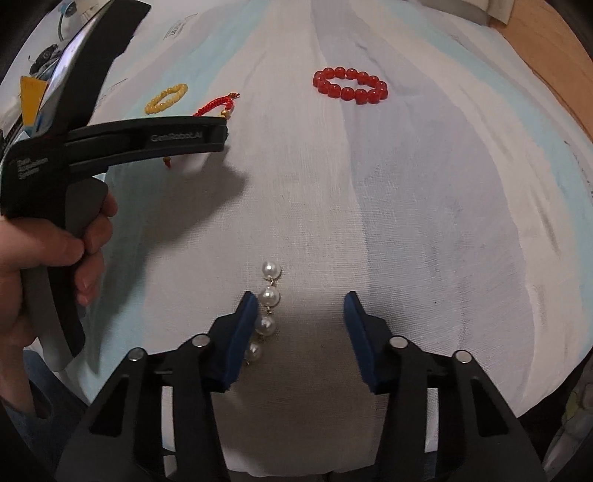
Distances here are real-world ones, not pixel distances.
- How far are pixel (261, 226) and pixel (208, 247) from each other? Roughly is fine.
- 4 cm.
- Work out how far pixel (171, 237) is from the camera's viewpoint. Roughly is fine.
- 14 cm.
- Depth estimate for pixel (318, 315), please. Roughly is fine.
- 12 cm.
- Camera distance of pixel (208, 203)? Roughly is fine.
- 15 cm.
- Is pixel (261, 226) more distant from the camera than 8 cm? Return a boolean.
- True
